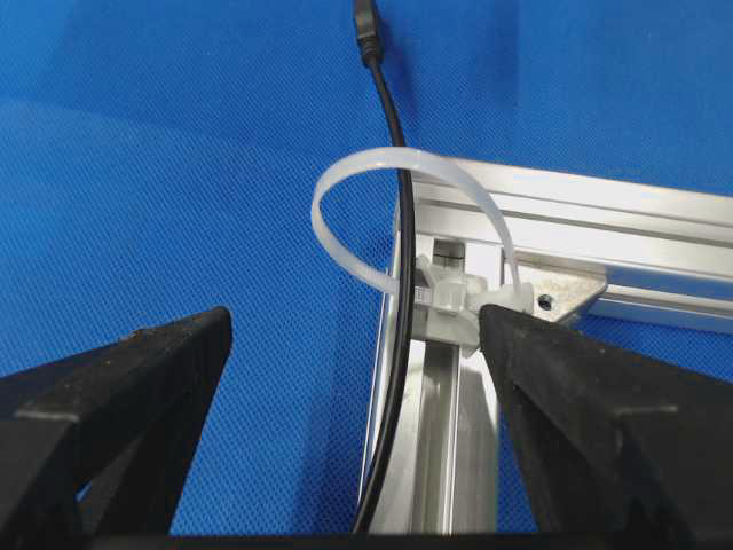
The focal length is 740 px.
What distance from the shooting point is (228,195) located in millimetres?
216

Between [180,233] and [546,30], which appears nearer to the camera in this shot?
[180,233]

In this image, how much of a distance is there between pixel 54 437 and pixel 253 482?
0.099 meters

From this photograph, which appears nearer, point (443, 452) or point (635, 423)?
point (635, 423)

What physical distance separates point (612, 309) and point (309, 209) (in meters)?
0.088

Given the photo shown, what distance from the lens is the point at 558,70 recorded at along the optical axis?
0.808ft

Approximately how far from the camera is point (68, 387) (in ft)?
0.332

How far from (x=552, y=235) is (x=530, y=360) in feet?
0.228

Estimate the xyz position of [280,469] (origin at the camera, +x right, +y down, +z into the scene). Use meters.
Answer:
(-0.020, 0.045, 0.181)

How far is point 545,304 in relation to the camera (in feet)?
0.606

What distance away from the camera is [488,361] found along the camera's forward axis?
15.0 centimetres

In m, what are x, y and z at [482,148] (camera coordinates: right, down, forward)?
(0.037, -0.042, 0.229)

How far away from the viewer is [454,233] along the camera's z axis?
0.182 metres

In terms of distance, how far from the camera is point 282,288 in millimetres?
203

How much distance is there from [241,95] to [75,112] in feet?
0.166

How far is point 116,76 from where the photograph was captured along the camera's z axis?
0.235 meters

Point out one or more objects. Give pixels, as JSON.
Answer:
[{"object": "wire", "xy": [408, 220]}]
